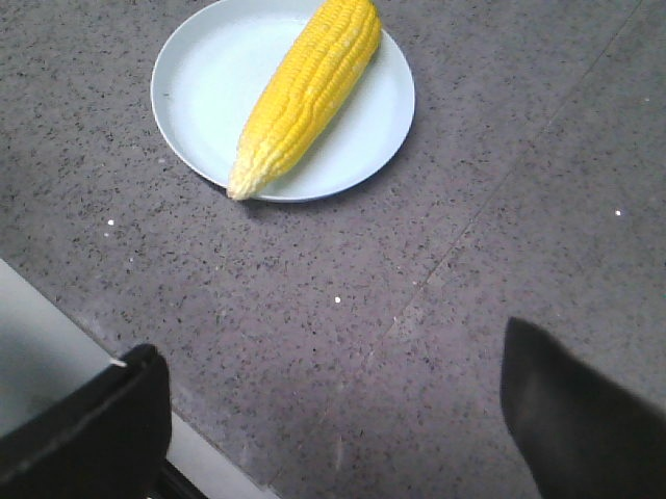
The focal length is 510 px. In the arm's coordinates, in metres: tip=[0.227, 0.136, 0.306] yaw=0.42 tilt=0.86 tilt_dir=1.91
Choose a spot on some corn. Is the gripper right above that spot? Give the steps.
Corn: pixel (327, 59)
Spot straight below the gripper: (312, 460)
Error right in the picture ≈ 0.008 m
Error up in the picture ≈ 0.243 m
Picture right, in the arm's axes = (cos(yaw), sin(yaw)) = (cos(0.42), sin(0.42)) = (0.913, 0.408)
Picture up, in the arm's axes = (-sin(yaw), cos(yaw)) = (-0.408, 0.913)
Move = error right × picture right + error up × picture up = 0.008 × (0.913, 0.408) + 0.243 × (-0.408, 0.913) = (-0.092, 0.225) m
New position = tip + move = (0.227, 0.136) + (-0.092, 0.225) = (0.135, 0.361) m
Length of the move = √((-0.092)² + 0.225²) = 0.243 m
Lined up (within 0.02 m)? 0.243 ≥ 0.02, so no
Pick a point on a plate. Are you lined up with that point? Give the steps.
Plate: pixel (215, 64)
Spot straight below the gripper: (312, 460)
Error right in the picture ≈ -0.075 m
Error up in the picture ≈ 0.274 m
Picture right, in the arm's axes = (cos(yaw), sin(yaw)) = (cos(0.42), sin(0.42)) = (0.913, 0.408)
Picture up, in the arm's axes = (-sin(yaw), cos(yaw)) = (-0.408, 0.913)
Move = error right × picture right + error up × picture up = -0.075 × (0.913, 0.408) + 0.274 × (-0.408, 0.913) = (-0.180, 0.220) m
New position = tip + move = (0.227, 0.136) + (-0.180, 0.220) = (0.047, 0.356) m
Length of the move = √((-0.180)² + 0.220²) = 0.284 m
Lined up (within 0.02 m)? 0.284 ≥ 0.02, so no
